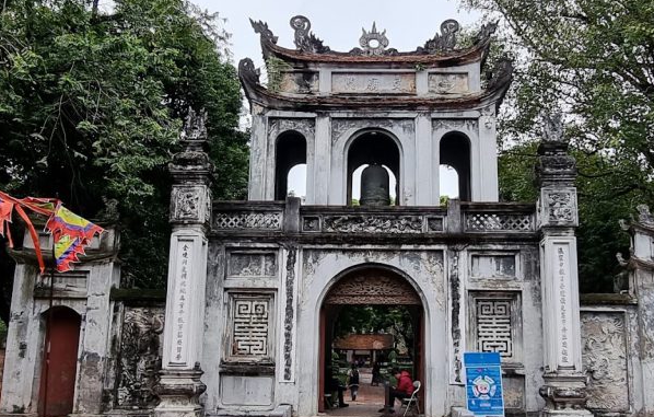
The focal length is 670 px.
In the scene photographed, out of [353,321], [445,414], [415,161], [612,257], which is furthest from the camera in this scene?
[353,321]

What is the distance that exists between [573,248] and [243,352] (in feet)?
21.7

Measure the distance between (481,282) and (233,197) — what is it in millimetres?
8203

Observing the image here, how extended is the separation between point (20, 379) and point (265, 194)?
6.06 metres

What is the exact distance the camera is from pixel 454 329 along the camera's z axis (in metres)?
12.8

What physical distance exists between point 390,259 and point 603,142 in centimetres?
713

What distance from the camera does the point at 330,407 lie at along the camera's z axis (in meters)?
15.8

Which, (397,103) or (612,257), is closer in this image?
(397,103)

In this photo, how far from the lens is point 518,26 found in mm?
18730

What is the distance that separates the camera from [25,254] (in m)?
13.7

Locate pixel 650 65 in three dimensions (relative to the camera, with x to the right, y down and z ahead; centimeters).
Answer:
(815, -362, 1643)

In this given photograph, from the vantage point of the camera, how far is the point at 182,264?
41.4 feet

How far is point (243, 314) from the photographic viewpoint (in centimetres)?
1326

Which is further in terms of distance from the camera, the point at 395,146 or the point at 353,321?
the point at 353,321

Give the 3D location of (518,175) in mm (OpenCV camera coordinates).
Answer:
(5571, -953, 19043)

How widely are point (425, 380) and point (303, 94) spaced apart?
23.2ft

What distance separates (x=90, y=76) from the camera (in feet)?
42.5

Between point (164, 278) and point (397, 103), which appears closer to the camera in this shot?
point (397, 103)

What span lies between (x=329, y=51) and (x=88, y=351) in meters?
8.64

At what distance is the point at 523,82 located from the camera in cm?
1848

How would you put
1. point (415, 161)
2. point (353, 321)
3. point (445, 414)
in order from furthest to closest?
1. point (353, 321)
2. point (415, 161)
3. point (445, 414)

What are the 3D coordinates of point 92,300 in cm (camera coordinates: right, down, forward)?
(-461, 182, 1341)

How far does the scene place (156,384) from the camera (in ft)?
42.2
